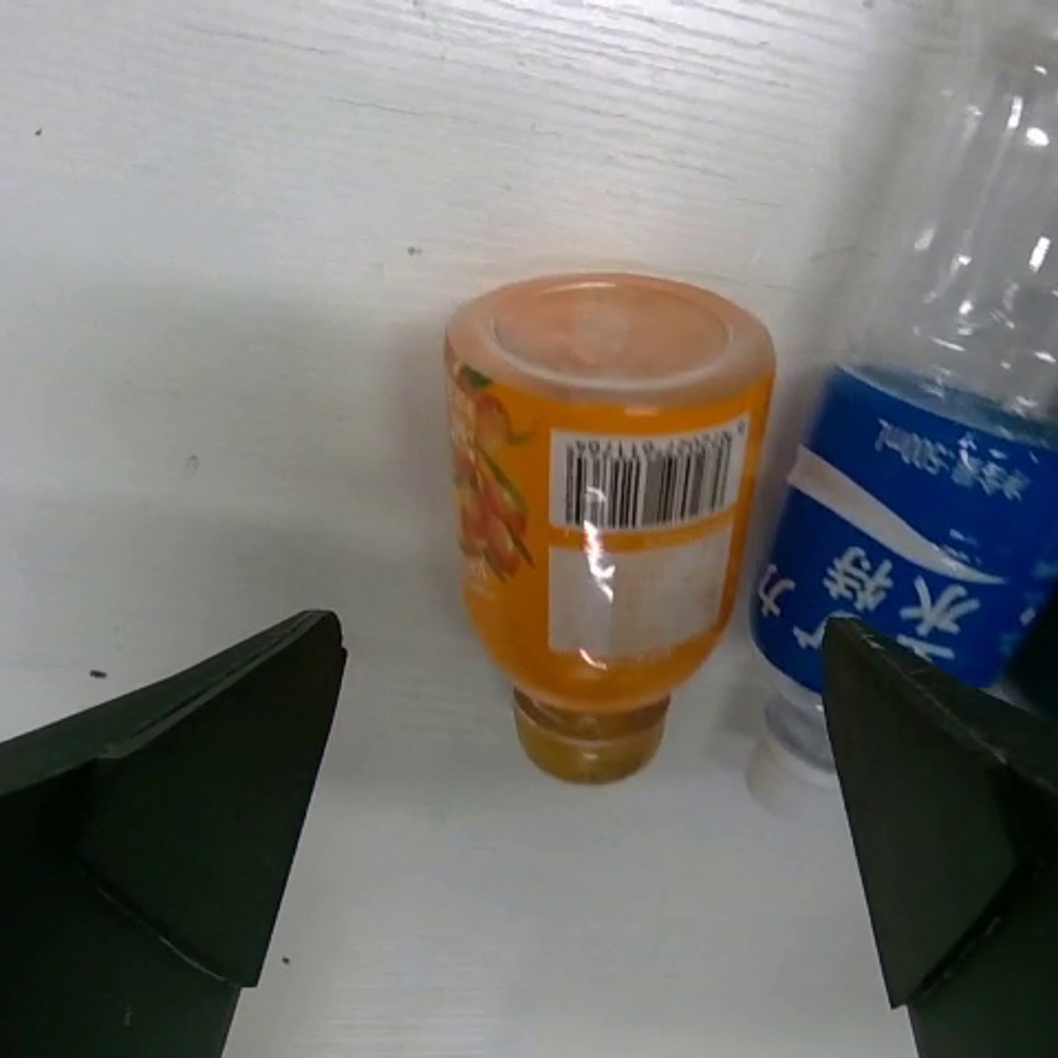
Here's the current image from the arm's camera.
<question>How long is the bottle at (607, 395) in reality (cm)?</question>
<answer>roughly 12.1 centimetres</answer>
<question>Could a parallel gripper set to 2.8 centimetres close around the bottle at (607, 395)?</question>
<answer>nope</answer>
